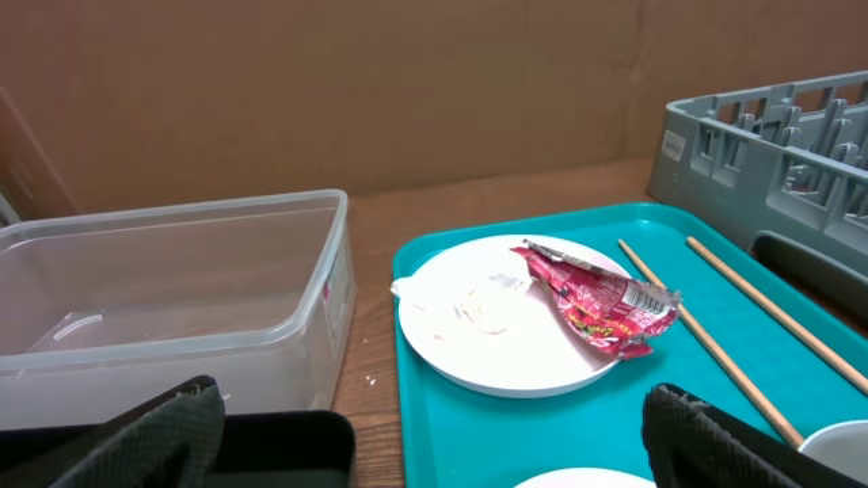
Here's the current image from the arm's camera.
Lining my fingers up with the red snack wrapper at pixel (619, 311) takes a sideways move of 12.8 cm to the right.
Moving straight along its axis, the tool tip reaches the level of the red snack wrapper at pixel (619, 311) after 18.5 cm.
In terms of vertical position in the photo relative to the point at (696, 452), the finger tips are further up.
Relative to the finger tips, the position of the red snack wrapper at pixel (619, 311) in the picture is higher.
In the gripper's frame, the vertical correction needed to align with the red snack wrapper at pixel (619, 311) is 10.5 cm down.
